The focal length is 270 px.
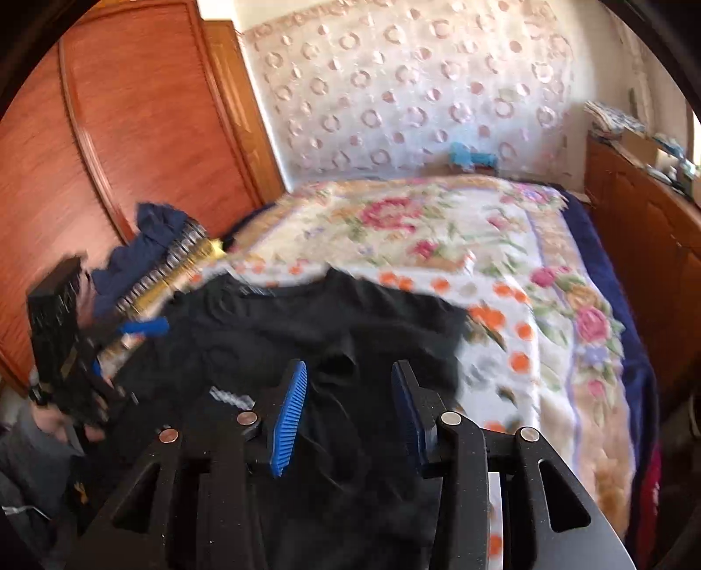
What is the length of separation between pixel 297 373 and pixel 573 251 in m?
0.92

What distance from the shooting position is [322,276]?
0.34 meters

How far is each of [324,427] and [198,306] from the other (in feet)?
0.88

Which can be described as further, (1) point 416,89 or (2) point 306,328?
(1) point 416,89

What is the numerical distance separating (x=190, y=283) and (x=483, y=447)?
19.28 inches

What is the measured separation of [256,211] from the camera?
1243 mm

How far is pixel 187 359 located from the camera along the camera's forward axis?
27.7cm

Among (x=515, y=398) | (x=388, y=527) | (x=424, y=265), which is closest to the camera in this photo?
(x=388, y=527)

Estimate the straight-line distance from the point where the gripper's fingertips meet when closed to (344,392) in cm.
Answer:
8.9

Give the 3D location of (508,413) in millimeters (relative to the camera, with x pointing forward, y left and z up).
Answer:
(168, -120, -87)

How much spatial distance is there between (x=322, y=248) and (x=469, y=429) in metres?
0.88

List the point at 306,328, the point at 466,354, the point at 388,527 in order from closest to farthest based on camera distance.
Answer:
1. the point at 388,527
2. the point at 466,354
3. the point at 306,328

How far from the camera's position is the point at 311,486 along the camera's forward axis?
0.16m

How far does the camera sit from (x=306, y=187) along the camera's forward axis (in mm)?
1401

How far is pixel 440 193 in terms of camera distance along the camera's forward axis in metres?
1.05

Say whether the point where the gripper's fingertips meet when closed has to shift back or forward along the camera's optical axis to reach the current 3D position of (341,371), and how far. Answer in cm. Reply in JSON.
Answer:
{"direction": "forward", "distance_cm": 9.3}

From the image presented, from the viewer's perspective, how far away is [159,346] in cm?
30.2

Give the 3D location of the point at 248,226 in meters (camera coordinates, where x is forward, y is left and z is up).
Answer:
(1.108, 0.442, 0.316)

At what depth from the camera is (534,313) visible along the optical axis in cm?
52.0

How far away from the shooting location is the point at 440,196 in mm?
1029

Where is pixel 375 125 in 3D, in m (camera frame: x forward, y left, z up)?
(1.677, -0.186, 1.243)

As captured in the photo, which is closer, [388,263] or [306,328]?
[306,328]

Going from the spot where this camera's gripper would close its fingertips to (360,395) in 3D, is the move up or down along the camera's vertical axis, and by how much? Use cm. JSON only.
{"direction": "down", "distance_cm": 3.9}

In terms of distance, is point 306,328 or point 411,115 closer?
point 306,328

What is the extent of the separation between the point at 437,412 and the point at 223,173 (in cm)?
135.9

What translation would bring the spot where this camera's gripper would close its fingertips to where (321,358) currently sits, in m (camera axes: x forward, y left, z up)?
(0.106, 0.026, -0.016)

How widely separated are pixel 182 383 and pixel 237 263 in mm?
233
